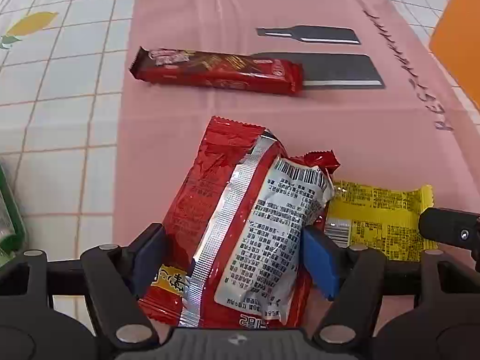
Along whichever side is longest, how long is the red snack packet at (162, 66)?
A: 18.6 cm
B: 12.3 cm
B
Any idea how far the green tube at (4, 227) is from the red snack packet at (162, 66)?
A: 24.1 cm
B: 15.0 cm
B
